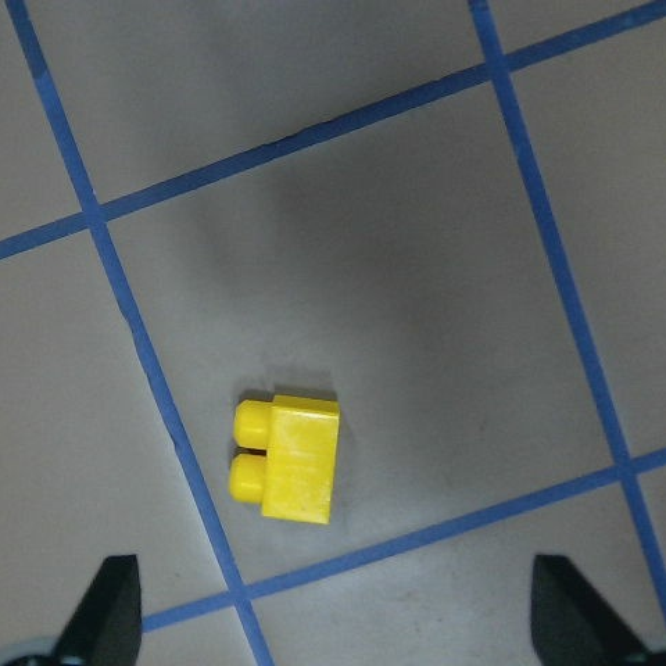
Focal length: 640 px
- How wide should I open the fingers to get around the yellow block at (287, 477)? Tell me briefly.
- Best guess: 5.4 cm.
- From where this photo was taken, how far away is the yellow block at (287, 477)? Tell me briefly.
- It's 34.7 cm away.
